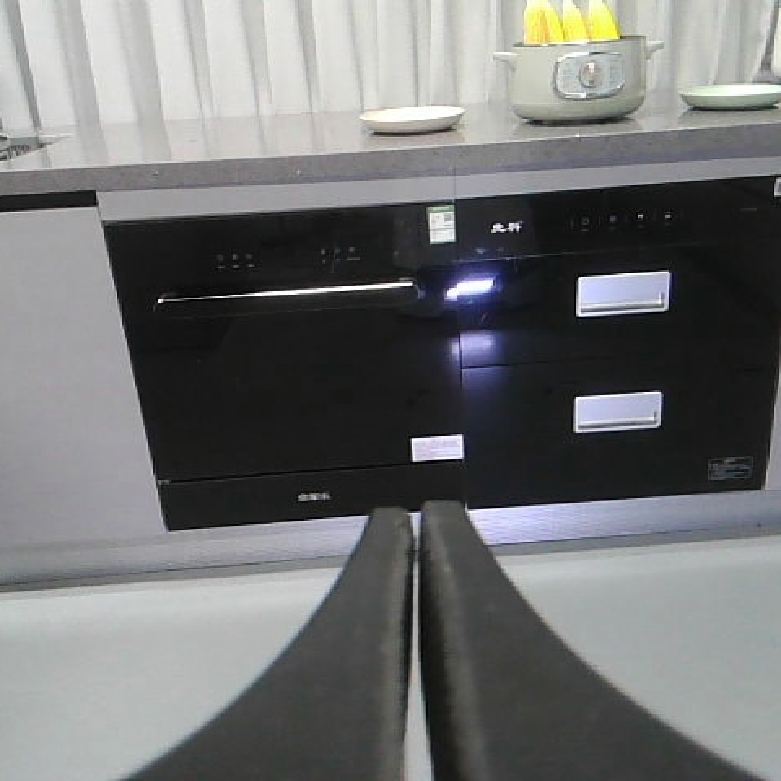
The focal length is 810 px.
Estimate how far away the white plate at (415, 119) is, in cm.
144.6
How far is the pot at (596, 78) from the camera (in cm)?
138.6
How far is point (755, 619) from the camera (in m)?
1.42
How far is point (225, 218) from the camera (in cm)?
134.1
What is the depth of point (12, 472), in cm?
150.8
